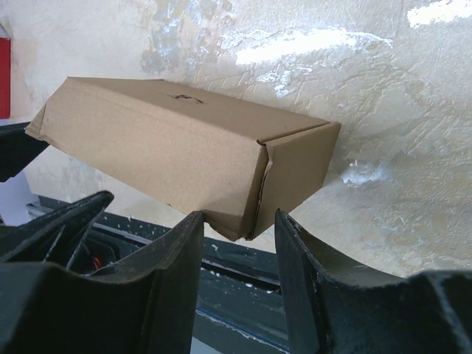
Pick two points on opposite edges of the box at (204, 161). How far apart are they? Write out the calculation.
True size: about 20.9 cm
Edges: (34, 119), (316, 189)
Apparent size = sqrt((316 - 34)^2 + (189 - 119)^2) = 291 px
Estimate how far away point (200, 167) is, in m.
0.145
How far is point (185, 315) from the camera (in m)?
0.098
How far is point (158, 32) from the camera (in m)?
0.268
